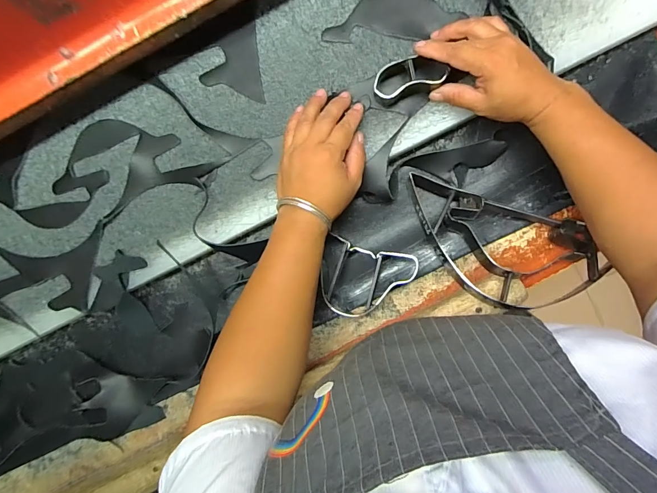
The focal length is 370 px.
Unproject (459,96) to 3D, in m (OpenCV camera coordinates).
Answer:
(0.143, -0.162, 0.385)

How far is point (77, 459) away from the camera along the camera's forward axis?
509 millimetres

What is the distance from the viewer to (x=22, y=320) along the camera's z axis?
47.6 cm

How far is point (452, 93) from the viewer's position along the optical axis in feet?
1.271

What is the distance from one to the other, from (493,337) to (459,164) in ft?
0.841

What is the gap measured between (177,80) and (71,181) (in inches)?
6.80

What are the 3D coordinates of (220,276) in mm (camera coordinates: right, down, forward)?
(-134, 38, 489)

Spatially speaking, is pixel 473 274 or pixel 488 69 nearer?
pixel 488 69

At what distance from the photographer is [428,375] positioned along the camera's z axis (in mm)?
250

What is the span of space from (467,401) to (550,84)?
314mm

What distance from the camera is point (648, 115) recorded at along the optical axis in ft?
1.320

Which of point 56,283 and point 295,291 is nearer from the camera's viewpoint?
point 295,291

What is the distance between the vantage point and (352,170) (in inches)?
15.92

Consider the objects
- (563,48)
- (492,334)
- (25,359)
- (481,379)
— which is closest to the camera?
(481,379)

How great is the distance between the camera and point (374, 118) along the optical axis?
1.390ft

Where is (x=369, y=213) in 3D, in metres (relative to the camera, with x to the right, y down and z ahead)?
(0.054, -0.042, 0.467)

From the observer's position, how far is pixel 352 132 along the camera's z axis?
0.398 metres

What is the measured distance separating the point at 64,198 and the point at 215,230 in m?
0.182

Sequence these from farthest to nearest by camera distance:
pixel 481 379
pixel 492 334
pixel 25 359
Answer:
pixel 25 359 → pixel 492 334 → pixel 481 379

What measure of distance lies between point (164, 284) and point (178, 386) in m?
0.129

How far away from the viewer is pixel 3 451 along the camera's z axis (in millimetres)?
517

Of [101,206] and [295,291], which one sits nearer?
[295,291]

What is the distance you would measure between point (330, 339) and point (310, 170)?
0.217m
